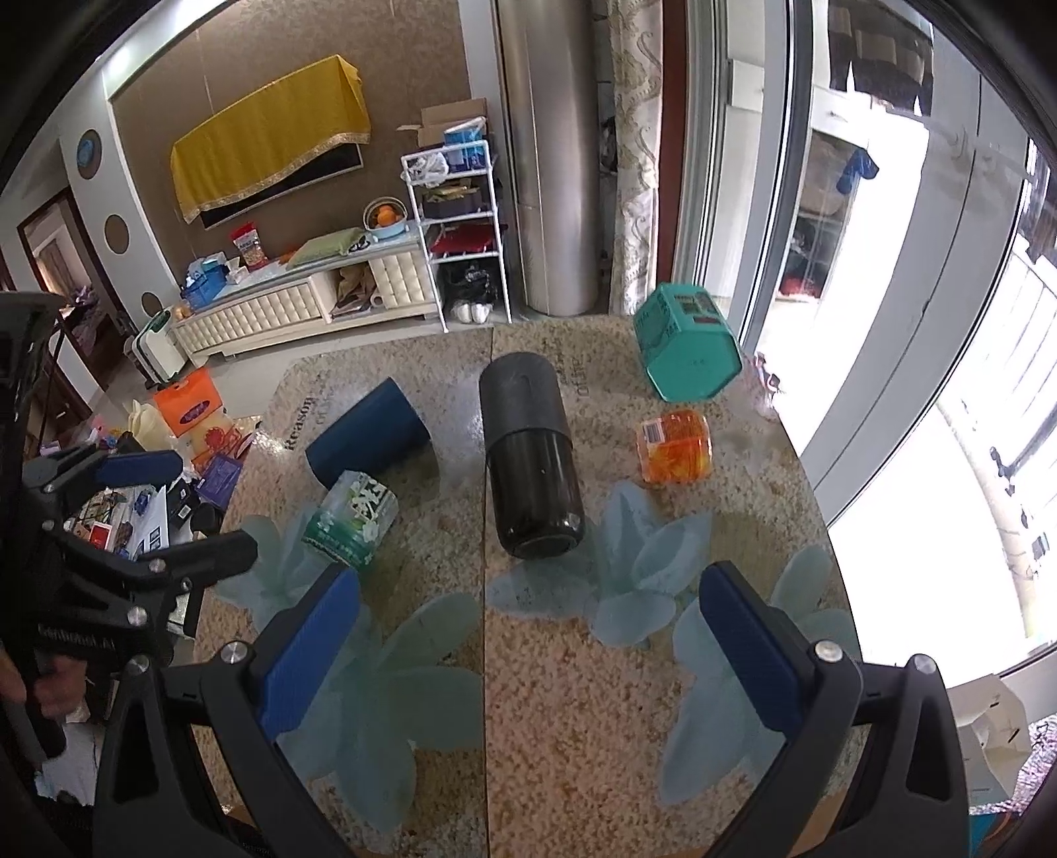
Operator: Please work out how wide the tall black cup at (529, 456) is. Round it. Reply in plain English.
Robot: Side to side, the width of the tall black cup at (529, 456) is about 7 centimetres.
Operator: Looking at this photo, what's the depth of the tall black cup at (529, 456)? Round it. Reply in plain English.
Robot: The image puts the tall black cup at (529, 456) at a depth of 31 centimetres.
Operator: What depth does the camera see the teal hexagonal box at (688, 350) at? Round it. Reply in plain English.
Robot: The estimated depth of the teal hexagonal box at (688, 350) from the camera is 37 centimetres.
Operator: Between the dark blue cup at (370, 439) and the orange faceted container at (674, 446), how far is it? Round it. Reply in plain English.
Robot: The orange faceted container at (674, 446) and the dark blue cup at (370, 439) sit about 27 centimetres from each other.
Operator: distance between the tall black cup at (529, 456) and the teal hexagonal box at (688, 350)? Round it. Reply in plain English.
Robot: The real-world distance between the tall black cup at (529, 456) and the teal hexagonal box at (688, 350) is approximately 19 centimetres.
